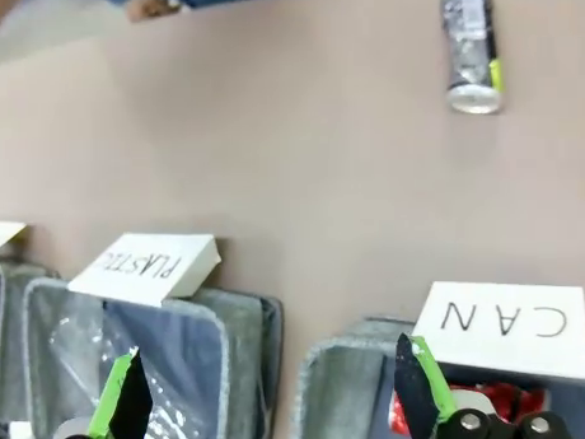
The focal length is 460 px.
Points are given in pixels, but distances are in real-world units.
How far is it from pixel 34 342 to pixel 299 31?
0.47 meters

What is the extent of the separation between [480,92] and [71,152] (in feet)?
1.72

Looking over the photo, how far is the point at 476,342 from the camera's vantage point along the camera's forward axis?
286 mm

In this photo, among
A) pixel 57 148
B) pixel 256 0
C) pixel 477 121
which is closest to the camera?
pixel 477 121

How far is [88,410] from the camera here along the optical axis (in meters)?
0.52

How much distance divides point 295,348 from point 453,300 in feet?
0.55

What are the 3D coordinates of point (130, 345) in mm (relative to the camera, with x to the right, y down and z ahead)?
(-189, 147, 508)

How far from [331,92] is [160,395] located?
1.237 ft

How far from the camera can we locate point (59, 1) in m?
2.10

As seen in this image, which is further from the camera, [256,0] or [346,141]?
[256,0]

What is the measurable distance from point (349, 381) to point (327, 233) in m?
0.14

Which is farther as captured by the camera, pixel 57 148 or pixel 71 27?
pixel 71 27

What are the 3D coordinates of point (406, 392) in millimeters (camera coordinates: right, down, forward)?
(35, 51, 130)

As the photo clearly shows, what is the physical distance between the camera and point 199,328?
478 millimetres

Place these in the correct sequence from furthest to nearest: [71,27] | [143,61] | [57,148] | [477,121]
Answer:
[71,27] > [57,148] > [143,61] > [477,121]

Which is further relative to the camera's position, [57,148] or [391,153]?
[57,148]

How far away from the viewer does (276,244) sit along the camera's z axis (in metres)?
0.46

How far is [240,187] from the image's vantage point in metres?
0.48

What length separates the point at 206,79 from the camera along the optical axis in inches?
20.18

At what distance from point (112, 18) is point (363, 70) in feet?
6.12

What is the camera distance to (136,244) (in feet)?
1.53

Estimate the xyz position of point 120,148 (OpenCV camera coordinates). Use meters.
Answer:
(-0.217, -0.093, 0.558)

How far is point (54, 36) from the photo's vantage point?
6.767 feet
